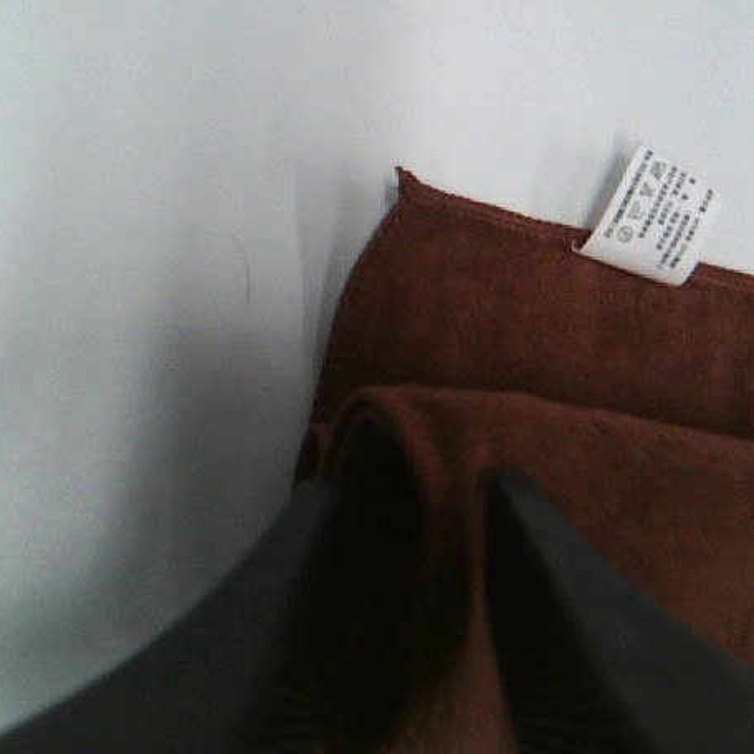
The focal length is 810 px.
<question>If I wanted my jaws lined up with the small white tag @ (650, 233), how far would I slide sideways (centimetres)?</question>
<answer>Roughly 5.8 cm to the right.</answer>
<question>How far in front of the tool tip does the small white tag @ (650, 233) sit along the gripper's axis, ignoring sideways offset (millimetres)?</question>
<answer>The small white tag @ (650, 233) is 87 mm ahead.</answer>
